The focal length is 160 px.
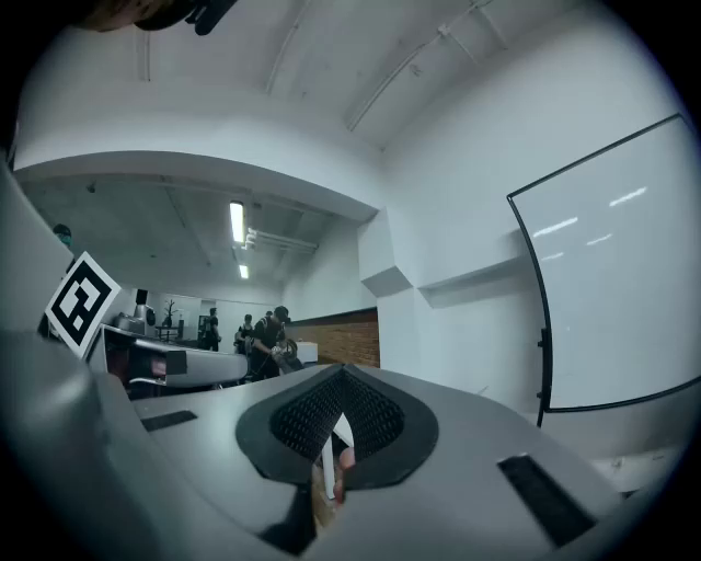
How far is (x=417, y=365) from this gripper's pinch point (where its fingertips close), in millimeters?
1092

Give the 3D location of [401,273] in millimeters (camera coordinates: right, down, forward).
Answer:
(353, -67, 1085)

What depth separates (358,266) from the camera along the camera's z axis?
1.85m

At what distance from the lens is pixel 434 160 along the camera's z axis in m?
1.02

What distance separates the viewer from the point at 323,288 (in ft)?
8.63

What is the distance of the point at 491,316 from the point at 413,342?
0.51 metres

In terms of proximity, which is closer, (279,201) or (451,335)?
(451,335)

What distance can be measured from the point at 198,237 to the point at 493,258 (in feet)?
17.34

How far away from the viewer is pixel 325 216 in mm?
2731

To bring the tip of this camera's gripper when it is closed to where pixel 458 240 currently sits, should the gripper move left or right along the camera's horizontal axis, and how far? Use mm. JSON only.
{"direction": "right", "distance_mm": 661}

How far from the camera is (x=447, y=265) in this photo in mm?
922

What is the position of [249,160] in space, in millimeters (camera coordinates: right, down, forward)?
(-618, -762, 796)

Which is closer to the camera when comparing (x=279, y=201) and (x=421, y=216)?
(x=421, y=216)

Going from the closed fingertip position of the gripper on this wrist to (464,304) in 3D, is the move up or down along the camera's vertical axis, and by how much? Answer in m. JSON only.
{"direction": "down", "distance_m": 0.080}

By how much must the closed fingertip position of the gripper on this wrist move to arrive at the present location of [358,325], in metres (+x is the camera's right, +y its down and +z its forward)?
(0.123, 0.457, 1.837)

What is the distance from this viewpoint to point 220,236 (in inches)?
131.38

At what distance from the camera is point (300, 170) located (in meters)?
0.97

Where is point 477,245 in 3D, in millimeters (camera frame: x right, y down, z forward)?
(706, -207, 771)

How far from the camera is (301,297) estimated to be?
363.5 centimetres

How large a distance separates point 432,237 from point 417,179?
54.7 centimetres

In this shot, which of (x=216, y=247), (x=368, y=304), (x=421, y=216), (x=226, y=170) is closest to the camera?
(x=226, y=170)

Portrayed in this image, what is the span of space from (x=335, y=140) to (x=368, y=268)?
4.063 feet

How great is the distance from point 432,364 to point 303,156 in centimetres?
174.2

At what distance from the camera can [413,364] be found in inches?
39.60

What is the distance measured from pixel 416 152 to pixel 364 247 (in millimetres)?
981

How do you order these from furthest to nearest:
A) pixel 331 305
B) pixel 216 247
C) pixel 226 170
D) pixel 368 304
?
pixel 216 247, pixel 331 305, pixel 368 304, pixel 226 170

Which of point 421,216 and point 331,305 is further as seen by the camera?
point 331,305
